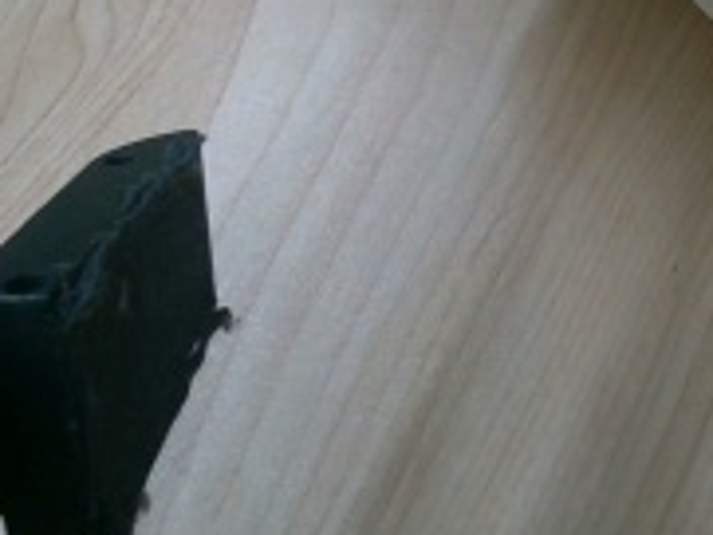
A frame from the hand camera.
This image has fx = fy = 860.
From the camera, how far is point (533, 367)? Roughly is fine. Around 14 centimeters.
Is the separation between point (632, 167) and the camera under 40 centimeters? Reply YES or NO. YES
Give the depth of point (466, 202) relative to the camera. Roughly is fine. The depth is 15 centimeters.
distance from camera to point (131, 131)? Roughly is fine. Roughly 17 centimeters.
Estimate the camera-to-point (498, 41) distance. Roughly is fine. About 16 centimeters.
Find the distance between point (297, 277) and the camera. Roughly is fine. Around 15 centimeters.
